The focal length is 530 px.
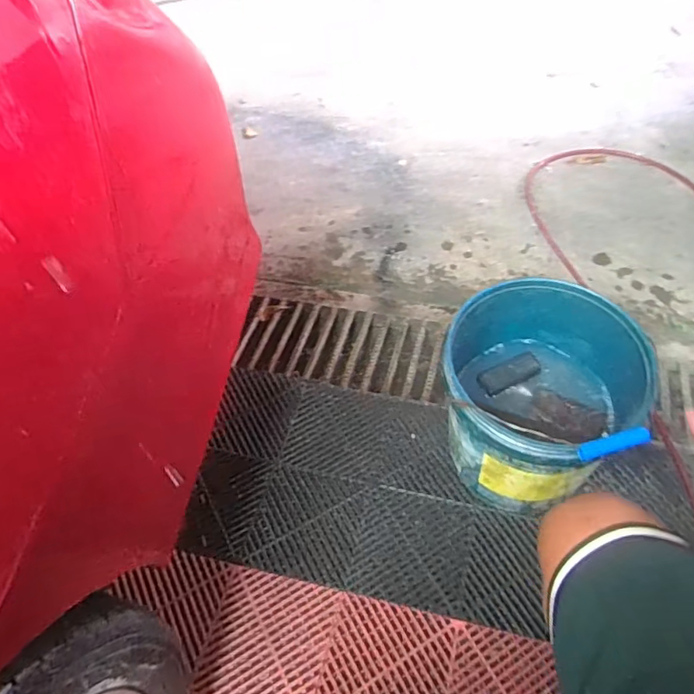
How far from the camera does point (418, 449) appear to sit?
3.500ft

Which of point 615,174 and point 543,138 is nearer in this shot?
point 615,174

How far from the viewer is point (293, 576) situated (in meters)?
0.943

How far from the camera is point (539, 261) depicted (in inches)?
52.19

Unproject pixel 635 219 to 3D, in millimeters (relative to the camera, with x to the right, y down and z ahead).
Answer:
(779, -345, 1383)

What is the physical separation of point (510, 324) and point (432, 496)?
1.178 ft

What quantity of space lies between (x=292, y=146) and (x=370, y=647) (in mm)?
1434

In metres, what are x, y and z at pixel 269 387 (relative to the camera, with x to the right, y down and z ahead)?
(-0.167, 0.091, 1.188)

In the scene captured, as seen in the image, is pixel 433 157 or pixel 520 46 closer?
pixel 433 157

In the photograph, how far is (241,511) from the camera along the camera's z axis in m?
1.022

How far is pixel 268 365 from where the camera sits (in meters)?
1.247

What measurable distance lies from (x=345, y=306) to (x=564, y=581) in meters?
0.914

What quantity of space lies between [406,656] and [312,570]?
8.38 inches

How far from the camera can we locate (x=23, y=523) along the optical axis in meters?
0.383

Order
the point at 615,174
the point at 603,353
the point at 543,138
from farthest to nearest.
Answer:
the point at 543,138 → the point at 615,174 → the point at 603,353

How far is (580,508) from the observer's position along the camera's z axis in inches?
21.89

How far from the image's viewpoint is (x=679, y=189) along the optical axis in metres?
1.415

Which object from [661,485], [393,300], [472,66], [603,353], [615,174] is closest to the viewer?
[603,353]

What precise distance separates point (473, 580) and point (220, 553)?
45.5 centimetres

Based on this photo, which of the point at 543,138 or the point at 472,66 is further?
the point at 472,66

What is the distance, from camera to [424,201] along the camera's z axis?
1503 mm

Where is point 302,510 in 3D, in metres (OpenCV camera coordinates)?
(-0.083, 0.312, 1.016)

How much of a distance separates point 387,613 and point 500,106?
5.852ft
